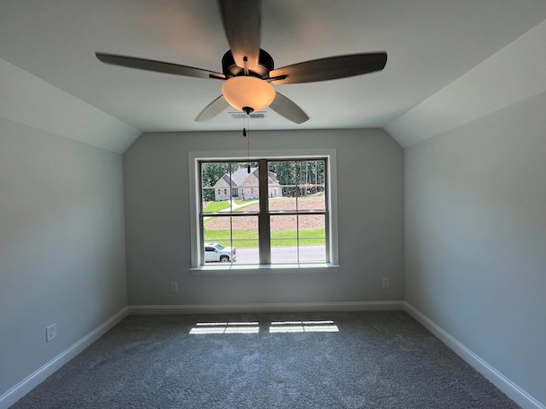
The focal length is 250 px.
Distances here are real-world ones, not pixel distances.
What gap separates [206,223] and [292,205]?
3.91ft

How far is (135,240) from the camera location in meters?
3.30

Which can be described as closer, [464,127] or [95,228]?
[464,127]

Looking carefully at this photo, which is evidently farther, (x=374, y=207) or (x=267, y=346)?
(x=374, y=207)

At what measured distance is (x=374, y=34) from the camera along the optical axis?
140 cm

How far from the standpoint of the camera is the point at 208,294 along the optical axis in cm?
331

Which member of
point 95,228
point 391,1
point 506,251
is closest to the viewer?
point 391,1

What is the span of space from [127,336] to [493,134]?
12.9ft

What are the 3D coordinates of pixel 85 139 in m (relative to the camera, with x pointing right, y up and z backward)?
(-1.92, 0.67, -2.62)

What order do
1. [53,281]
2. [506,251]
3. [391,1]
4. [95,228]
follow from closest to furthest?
[391,1], [506,251], [53,281], [95,228]

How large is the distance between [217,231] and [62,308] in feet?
5.76

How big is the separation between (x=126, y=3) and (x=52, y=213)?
78.6 inches

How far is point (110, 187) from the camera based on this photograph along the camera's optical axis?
3.05 m

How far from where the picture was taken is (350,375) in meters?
2.09

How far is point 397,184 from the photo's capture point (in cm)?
330

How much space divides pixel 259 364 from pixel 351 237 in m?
1.85

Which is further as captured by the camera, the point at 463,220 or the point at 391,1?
the point at 463,220

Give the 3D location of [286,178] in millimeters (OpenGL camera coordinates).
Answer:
(180, 348, -3487)

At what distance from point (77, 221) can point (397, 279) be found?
3.75 metres

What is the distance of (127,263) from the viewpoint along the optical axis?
3309mm

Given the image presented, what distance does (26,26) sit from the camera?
1269mm

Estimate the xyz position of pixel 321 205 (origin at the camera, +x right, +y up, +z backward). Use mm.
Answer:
(660, -20, -3488)

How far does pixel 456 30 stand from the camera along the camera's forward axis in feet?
4.48
